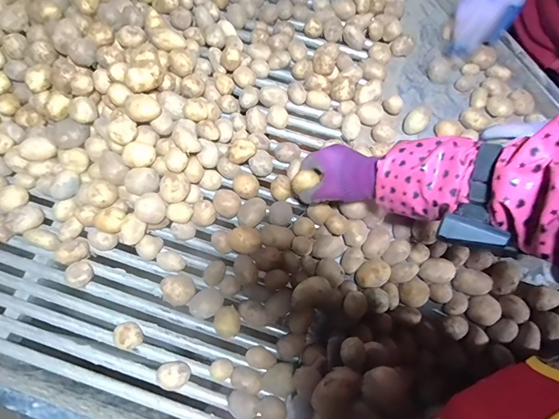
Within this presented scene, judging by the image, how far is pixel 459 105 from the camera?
26.97 inches

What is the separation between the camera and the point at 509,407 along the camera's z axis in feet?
1.089

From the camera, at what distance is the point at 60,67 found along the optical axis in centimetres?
57.1

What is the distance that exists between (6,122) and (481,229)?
79.9 centimetres

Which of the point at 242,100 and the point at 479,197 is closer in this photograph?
the point at 479,197

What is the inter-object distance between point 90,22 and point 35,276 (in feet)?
1.512

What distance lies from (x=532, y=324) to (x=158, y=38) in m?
0.790

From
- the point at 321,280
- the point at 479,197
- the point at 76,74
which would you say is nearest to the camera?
the point at 479,197

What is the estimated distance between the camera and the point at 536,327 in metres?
0.542

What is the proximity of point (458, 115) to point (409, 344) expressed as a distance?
0.451m

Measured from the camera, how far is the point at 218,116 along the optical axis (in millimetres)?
625

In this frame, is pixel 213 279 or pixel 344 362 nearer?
pixel 344 362

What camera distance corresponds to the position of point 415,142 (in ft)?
1.441

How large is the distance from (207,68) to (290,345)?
0.537m

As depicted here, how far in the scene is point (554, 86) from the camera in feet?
2.141

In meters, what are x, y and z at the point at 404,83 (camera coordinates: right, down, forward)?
(0.255, -0.258, 0.699)

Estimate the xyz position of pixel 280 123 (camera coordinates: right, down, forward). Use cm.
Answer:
(0.1, -16.2, 64.2)

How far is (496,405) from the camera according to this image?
343 millimetres

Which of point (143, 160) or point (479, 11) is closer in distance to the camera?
point (143, 160)

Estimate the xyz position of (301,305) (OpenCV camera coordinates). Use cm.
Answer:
(3.4, 15.0, 53.4)

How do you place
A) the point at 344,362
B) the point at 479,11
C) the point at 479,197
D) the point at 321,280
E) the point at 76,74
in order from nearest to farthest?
the point at 479,197, the point at 344,362, the point at 321,280, the point at 76,74, the point at 479,11

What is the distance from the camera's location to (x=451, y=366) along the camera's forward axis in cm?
50.6

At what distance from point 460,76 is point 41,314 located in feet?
2.940
